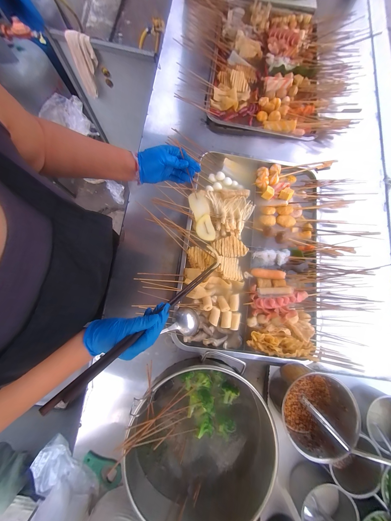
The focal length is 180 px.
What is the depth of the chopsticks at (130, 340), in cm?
33.2
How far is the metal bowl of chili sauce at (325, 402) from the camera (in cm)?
39.8
